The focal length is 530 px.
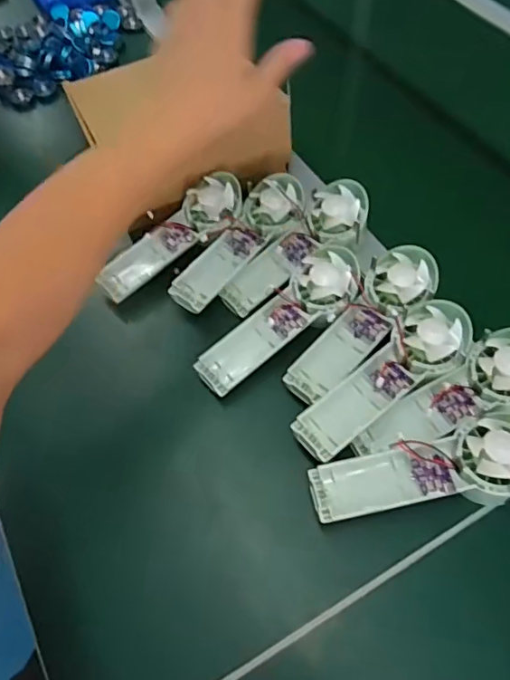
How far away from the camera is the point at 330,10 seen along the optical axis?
3.660ft

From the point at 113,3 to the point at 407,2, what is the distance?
0.54 m

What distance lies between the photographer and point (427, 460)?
41.2 centimetres

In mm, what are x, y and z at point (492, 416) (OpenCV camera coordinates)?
(189, 61, 426)

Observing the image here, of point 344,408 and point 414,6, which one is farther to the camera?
point 414,6

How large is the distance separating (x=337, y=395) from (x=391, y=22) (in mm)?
911

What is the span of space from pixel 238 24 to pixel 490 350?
0.32 meters

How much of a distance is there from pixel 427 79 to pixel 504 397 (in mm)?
844

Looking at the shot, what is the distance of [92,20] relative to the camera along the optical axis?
0.81 meters

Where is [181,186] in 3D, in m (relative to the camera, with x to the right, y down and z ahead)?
(-0.080, -0.167, 0.581)

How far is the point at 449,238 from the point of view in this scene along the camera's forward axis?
0.71 metres

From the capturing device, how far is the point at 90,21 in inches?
31.65

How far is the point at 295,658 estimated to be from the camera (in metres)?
0.40

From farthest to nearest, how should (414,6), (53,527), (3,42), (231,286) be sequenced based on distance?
(414,6)
(3,42)
(231,286)
(53,527)

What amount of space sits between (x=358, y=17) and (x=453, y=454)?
1.00m

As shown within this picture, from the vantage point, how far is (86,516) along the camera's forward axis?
16.94 inches

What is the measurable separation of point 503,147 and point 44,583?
1026 millimetres

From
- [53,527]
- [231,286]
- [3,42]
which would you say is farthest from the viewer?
[3,42]

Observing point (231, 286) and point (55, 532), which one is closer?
point (55, 532)

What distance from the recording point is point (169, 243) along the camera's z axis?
1.813 ft

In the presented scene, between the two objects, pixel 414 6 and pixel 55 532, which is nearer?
pixel 55 532

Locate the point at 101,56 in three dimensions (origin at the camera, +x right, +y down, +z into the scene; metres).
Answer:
(-0.222, -0.409, 0.773)

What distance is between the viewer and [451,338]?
453mm
